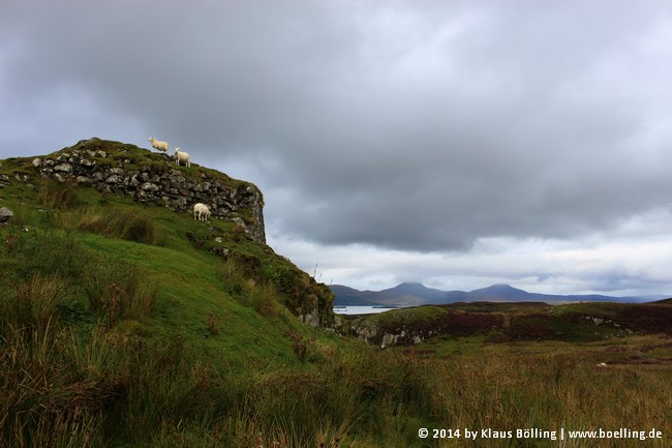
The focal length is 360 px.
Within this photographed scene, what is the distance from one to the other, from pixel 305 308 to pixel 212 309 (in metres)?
10.4

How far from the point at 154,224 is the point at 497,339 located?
5058 centimetres

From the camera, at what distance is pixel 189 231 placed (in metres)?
20.0

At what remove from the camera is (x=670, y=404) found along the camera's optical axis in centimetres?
783

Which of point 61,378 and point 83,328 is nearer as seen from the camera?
point 61,378

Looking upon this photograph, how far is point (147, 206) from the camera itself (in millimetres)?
22500

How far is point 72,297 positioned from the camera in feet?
21.3

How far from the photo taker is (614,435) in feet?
16.4

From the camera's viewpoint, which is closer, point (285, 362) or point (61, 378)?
point (61, 378)

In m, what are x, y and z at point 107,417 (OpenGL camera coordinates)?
(-2.43, -2.05, -3.86)

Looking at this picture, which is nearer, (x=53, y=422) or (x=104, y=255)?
(x=53, y=422)

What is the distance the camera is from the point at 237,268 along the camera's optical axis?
14344 mm

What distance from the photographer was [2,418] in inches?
118

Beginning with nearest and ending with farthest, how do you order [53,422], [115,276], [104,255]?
[53,422] → [115,276] → [104,255]

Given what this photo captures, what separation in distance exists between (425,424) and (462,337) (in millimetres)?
54971

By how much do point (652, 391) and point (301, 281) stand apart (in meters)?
14.7

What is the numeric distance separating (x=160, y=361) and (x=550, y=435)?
542cm

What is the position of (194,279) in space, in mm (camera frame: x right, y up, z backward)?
(-4205, -1663, -10812)

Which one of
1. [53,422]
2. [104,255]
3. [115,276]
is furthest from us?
[104,255]

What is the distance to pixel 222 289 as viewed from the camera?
37.5ft

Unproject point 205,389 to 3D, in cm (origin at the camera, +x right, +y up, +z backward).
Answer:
(-174, -220, -482)

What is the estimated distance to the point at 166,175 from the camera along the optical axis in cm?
2525

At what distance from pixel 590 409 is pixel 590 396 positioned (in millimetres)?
1192
